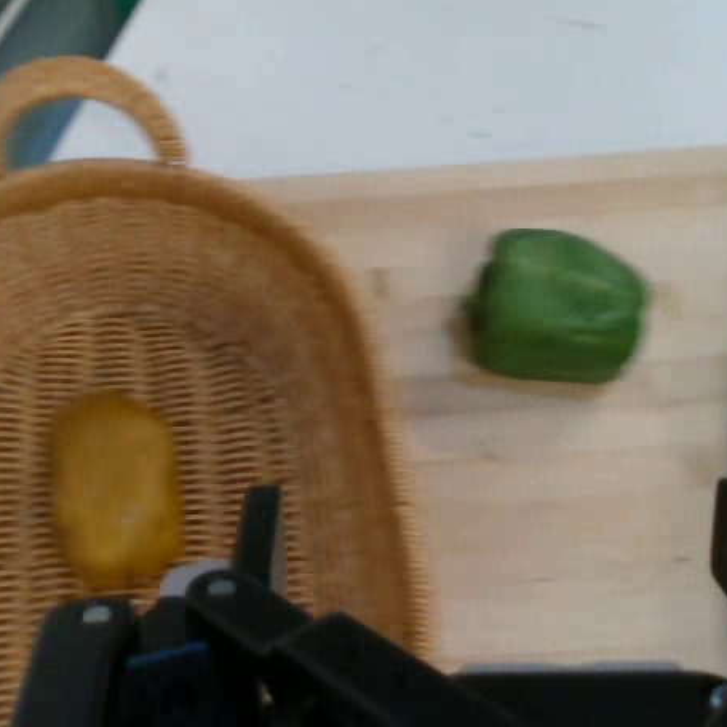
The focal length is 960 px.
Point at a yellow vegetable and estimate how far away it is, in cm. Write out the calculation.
Position in the image: (114, 489)
Endpoints: (52, 495), (179, 486)
Size in the image = √((179 − 52)² + (495 − 486)²) = 127 px
Physical size ≈ 5.4 cm
Distance from the camera = focal length × physical size ÷ size in the image = 960 × 5.4 ÷ 127 = 40.8 cm
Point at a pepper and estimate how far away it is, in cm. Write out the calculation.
Position in the image: (553, 304)
Endpoints: (464, 299), (644, 312)
Size in the image = √((644 − 464)² + (312 − 299)²) = 180 px
Physical size ≈ 8.7 cm
Distance from the camera = focal length × physical size ÷ size in the image = 960 × 8.7 ÷ 180 = 46.4 cm
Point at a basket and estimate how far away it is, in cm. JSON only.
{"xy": [353, 360], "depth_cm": 44.6}
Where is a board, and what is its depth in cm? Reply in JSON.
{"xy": [553, 505], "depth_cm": 47.6}
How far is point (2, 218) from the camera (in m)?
0.49
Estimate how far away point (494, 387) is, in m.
0.51
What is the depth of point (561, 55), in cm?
64.1
